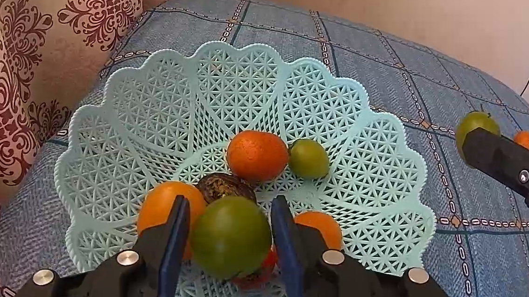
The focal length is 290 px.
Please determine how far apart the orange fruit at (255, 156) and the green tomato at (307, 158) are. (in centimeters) 4.1cm
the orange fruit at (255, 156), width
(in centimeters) 4.0cm
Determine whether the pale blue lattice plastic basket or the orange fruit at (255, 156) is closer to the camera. The orange fruit
